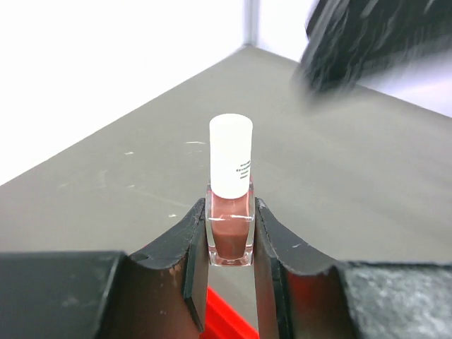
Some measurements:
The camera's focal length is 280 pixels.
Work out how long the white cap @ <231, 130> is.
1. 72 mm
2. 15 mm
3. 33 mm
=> 3.
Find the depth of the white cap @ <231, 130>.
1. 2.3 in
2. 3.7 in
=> 2.
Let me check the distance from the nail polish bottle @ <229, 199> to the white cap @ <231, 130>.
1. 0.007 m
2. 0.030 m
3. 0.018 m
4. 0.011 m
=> 2.
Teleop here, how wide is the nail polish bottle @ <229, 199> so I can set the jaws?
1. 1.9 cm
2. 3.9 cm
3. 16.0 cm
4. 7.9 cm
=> 1.
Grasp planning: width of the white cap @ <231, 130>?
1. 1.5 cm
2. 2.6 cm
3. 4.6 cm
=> 1.
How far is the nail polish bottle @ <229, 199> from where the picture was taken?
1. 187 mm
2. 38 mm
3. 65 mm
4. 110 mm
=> 4.
